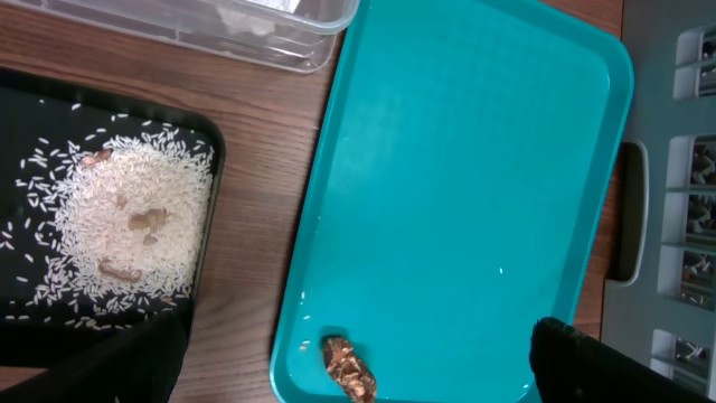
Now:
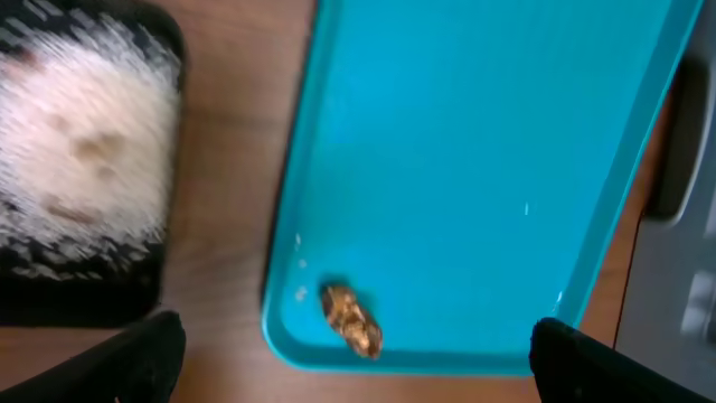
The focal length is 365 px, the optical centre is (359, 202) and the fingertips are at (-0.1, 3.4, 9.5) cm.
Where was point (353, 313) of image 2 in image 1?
[349, 362]
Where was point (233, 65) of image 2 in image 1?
[256, 152]
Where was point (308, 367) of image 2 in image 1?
out of view
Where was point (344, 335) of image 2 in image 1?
[341, 382]
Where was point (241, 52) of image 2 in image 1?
[263, 141]
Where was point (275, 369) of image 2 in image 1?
out of view
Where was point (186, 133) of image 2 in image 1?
[215, 205]
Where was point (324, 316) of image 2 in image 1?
[325, 365]
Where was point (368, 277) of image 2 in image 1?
[364, 331]
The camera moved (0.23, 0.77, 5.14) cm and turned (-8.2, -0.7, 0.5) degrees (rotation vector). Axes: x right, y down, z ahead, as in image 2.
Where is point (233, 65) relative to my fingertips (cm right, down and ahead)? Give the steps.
Same point in image 1: (256, 152)
Lens distortion: small
With the camera's turn undone = (256, 152) rotated by (8.2, 0.7, -0.5) degrees = (257, 99)
Parallax in y = 99 − 65 = 34 px
Pixels from centre = 99 − 202 = -103 px
Depth = (focal length × move down − pixels from centre × move ahead) / parallax = (365 × 0.77 − (-103) × 5.14) / 34 = (281.05 − (-529.42)) / 34 = 810.47 / 34 = 23.8 cm
Right of the camera = (x − centre x) × depth / focal length = (233 − 359) × 23.8 / 365 = -8.2 cm
Down from the camera = (y − centre y) × depth / focal length = (65 − 202) × 23.8 / 365 = -8.9 cm
From the fingertips = (right, down, depth) − fingertips = (-8.2, -8.9, 23.8) − (-0.1, 3.4, 9.5) = (-8.1, -12.3, 14.3) cm
Between the fingers? no
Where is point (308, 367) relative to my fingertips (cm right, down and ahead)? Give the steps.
Same point in image 1: out of view, so can't triangulate
Depth by eye ≈ 28.2 cm
Right of the camera = (x − centre x) × depth / focal length = (308 − 359) × 28.2 / 365 = -3.9 cm
Down from the camera = (y − centre y) × depth / focal length = (367 − 202) × 28.2 / 365 = 12.7 cm
From the fingertips = (right, down, depth) − fingertips = (-3.9, 12.7, 28.2) − (-0.1, 3.4, 9.5) = (-3.8, 9.3, 18.7) cm
Between the fingers? no
